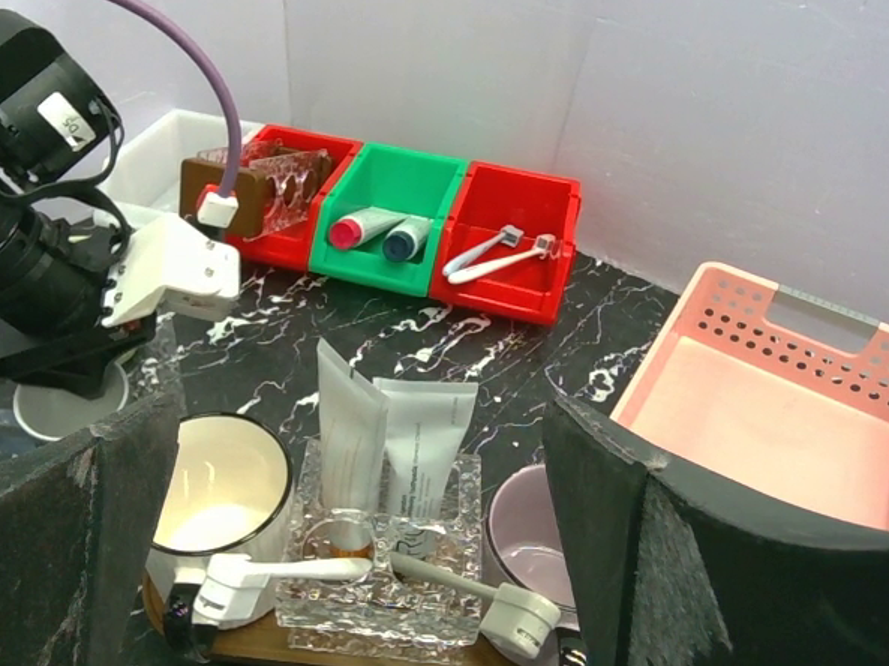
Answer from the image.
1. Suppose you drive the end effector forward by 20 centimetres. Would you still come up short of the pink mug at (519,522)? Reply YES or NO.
NO
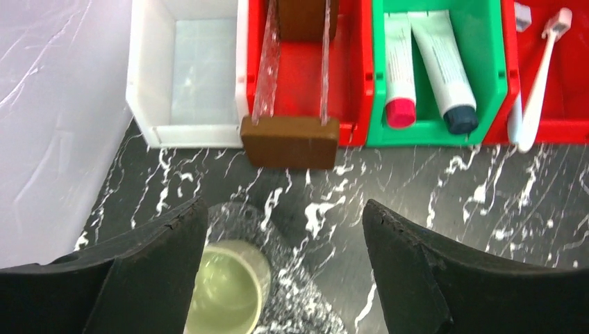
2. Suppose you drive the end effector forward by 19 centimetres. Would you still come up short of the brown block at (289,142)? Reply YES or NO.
NO
